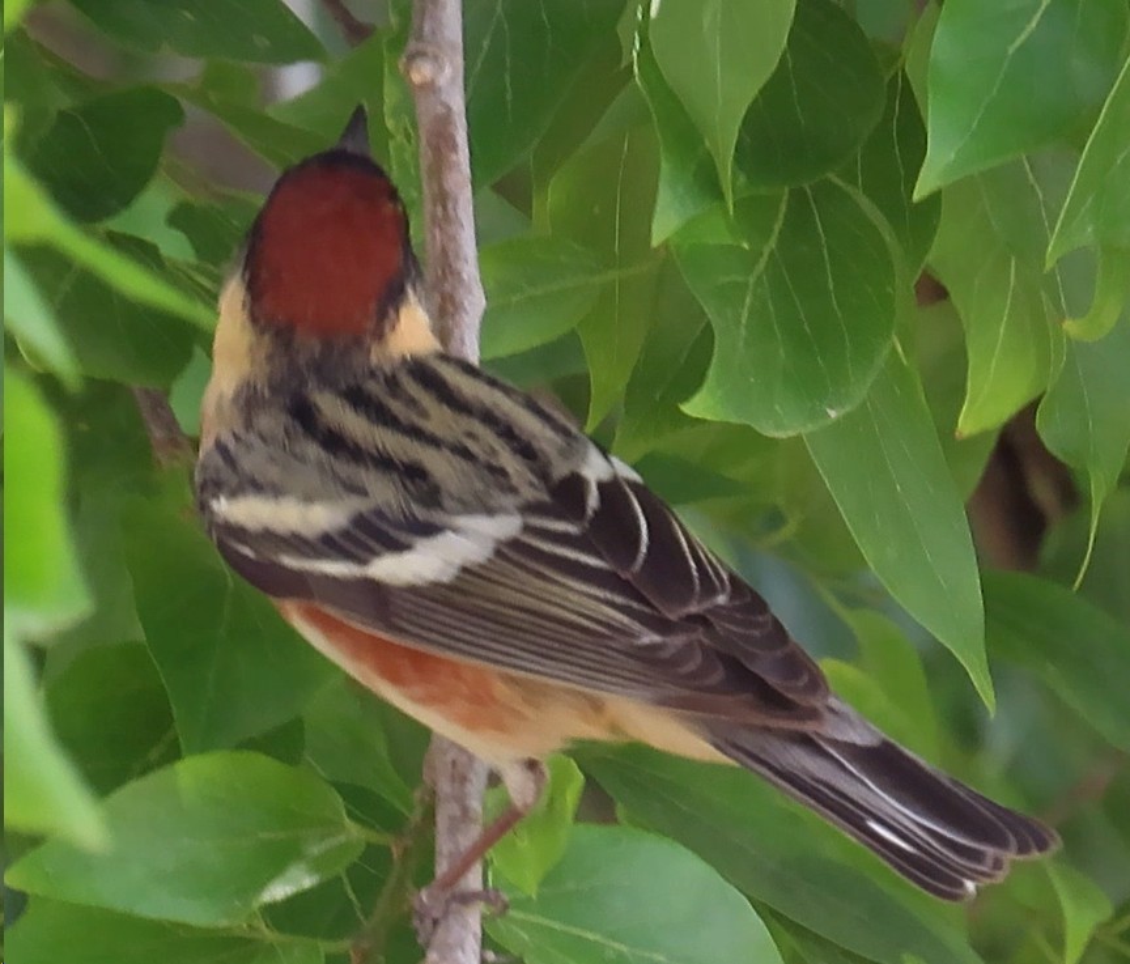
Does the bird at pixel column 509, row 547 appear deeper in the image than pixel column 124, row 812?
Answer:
yep
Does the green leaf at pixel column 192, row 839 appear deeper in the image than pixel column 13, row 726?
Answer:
yep
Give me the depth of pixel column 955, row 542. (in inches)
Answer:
10 in
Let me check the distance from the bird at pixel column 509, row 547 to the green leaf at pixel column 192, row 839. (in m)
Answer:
0.05 m
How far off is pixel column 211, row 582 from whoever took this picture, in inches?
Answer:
10 in
